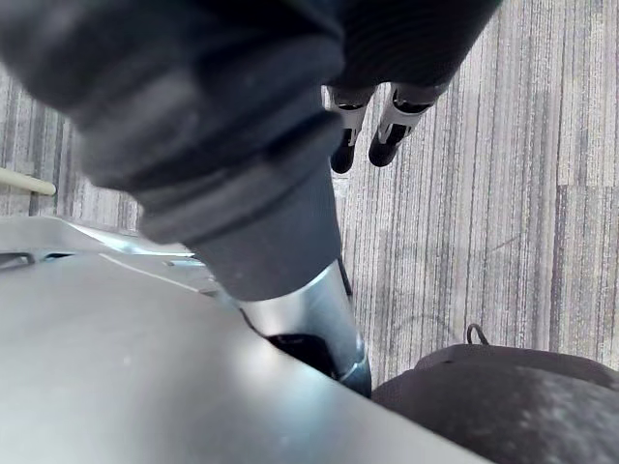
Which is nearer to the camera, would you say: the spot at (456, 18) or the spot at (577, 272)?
The spot at (456, 18)

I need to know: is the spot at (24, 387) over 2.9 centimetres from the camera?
Yes

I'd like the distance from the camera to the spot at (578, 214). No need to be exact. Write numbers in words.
Thirty-nine centimetres

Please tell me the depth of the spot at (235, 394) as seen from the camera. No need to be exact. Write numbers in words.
Seven centimetres

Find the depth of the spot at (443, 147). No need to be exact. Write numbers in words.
Forty-three centimetres

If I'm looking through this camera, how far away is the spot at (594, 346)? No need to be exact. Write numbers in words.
Thirty-eight centimetres

